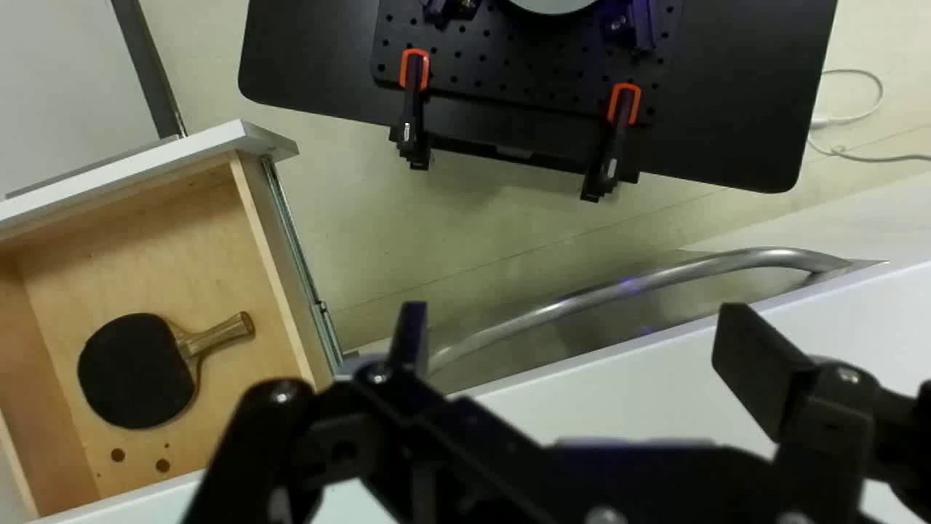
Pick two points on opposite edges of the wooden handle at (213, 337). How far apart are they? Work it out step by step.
Actual size: about 10.2 cm
Opposite edges: (181, 352), (251, 321)
Size in pixels = sqrt((251 - 181)^2 + (352 - 321)^2) = 77 px
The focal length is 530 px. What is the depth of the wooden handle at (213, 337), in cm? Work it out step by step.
Depth = focal length * actual size / size in pixels = 530 * 10.2 / 77 = 70.2 cm
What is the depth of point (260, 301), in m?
0.715
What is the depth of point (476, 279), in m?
1.390
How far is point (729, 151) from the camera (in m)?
0.554
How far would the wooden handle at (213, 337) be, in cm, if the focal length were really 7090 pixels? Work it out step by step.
Depth = focal length * actual size / size in pixels = 7090 * 10.2 / 77 = 939.2 cm
